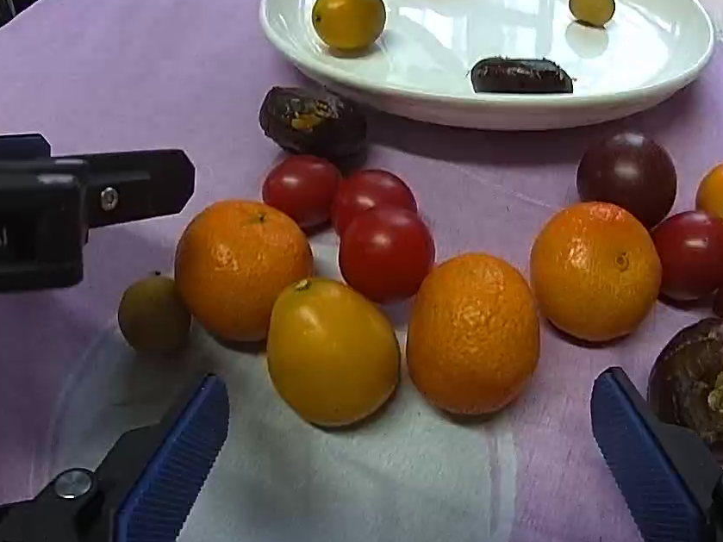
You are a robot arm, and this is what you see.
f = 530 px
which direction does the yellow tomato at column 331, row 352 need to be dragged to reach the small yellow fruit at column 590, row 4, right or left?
Right.
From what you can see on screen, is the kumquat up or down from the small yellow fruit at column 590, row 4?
Down.
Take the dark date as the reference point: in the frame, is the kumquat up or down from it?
Down.
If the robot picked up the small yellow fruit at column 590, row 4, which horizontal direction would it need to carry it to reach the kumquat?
Left.
